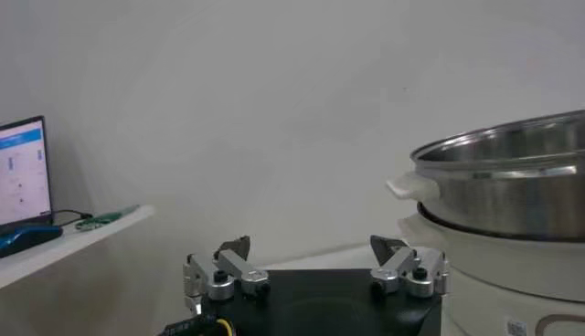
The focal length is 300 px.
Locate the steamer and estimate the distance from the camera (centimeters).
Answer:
[512, 183], 25.2 centimeters

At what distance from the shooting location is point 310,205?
69.3 cm

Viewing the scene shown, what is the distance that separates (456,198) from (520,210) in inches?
2.26

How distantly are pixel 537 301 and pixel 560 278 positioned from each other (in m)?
0.03

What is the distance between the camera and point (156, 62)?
2.240 ft

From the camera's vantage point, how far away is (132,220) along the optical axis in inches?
21.49

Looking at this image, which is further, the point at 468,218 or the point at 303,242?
the point at 303,242

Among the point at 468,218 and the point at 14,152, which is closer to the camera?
the point at 468,218

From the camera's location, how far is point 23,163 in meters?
0.67

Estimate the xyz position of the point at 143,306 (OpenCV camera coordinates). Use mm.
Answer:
(-392, 348, 765)

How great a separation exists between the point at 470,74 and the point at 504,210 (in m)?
0.47

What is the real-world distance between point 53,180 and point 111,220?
38.6 cm

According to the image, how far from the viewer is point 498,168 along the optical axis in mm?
258

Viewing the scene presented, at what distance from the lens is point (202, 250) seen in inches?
28.82

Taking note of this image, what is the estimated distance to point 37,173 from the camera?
0.67 meters

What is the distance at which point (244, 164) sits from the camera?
2.279 ft

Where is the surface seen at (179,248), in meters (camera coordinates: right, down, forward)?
(-0.285, 0.192, 0.737)
